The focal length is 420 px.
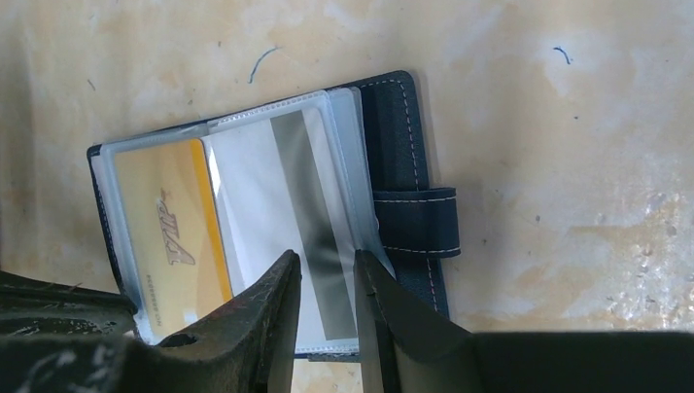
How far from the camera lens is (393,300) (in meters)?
0.096

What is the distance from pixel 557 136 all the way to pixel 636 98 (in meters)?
0.022

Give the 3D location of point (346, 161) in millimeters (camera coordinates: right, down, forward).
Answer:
(0, -12, 144)

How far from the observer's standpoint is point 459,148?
0.461 feet

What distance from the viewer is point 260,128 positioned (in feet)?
0.496

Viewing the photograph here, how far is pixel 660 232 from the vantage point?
120mm

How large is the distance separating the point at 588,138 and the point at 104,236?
21.9cm

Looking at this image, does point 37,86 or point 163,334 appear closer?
point 163,334

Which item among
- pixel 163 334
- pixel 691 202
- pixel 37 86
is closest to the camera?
pixel 691 202

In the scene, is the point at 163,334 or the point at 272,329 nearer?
the point at 272,329

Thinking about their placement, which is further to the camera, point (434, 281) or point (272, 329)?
point (434, 281)

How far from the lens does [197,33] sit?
17.9 cm

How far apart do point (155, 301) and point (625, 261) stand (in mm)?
183

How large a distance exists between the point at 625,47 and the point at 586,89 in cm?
1.5

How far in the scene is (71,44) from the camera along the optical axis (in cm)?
21.3

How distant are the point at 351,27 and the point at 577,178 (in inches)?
3.58

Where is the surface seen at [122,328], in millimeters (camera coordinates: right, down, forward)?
(-103, 60, 189)

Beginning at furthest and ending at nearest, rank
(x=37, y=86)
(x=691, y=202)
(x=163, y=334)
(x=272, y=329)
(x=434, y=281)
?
(x=37, y=86), (x=163, y=334), (x=434, y=281), (x=691, y=202), (x=272, y=329)

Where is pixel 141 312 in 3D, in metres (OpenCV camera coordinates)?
(-0.096, 0.054, 0.193)

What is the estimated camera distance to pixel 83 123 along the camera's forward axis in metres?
0.215

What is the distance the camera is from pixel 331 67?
0.156m

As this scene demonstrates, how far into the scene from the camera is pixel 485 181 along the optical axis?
13.8 centimetres

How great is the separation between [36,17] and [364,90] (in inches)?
7.84
